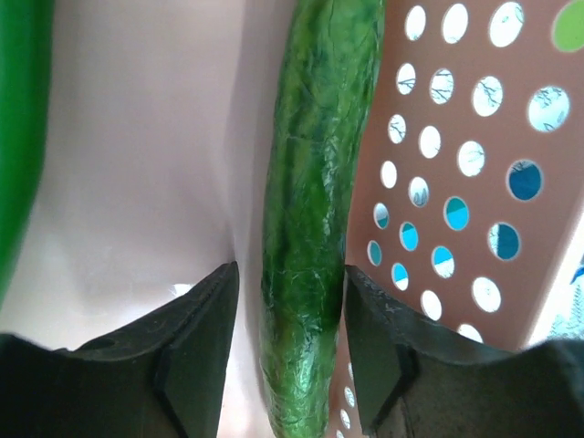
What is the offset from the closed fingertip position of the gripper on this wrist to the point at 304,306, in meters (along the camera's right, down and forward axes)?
(0.005, 0.007, -0.027)

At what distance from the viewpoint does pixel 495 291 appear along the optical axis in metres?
0.093

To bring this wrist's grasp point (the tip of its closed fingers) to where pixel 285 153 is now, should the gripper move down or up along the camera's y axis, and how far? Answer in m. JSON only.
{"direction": "up", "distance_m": 0.039}

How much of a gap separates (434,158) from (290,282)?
0.055m

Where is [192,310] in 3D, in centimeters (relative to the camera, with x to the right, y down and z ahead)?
(-2.4, 2.2, 9.5)

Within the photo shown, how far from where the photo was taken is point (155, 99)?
0.378ft

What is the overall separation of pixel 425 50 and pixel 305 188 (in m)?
0.048

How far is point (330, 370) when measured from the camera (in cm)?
14.0

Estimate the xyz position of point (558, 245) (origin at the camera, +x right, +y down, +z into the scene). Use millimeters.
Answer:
(54, 5, 78)

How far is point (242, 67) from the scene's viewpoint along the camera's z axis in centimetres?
11.9

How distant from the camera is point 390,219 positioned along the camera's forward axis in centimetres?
12.5

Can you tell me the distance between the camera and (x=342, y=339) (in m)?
0.152

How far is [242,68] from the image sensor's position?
0.119m

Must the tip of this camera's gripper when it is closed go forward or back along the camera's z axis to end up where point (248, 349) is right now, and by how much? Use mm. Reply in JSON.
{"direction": "forward", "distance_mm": 19}

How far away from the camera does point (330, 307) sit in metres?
0.126

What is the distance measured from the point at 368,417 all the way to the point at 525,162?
6.9 cm

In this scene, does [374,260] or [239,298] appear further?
[239,298]

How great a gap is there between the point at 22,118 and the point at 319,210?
8.1 centimetres

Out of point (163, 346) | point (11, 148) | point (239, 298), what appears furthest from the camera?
point (239, 298)

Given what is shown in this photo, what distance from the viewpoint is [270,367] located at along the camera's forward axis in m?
0.136

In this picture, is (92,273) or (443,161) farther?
(92,273)

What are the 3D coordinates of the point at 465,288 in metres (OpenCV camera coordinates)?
(0.045, 0.018, 0.101)

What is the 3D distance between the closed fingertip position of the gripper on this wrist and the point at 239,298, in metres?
0.024

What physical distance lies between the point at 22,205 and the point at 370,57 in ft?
0.341

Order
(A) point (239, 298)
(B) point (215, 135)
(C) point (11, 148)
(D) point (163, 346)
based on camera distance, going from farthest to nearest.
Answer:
(A) point (239, 298) → (B) point (215, 135) → (C) point (11, 148) → (D) point (163, 346)

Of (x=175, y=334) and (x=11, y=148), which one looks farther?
(x=11, y=148)
